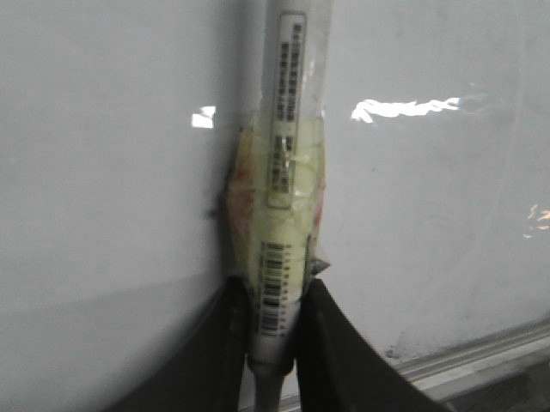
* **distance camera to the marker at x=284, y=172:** 9.7 cm.
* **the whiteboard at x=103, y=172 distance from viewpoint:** 11.2 cm.
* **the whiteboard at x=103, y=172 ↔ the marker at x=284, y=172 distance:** 4.9 cm.
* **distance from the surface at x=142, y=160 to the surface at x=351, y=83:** 6.8 cm.
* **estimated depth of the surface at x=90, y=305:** 11.6 cm.
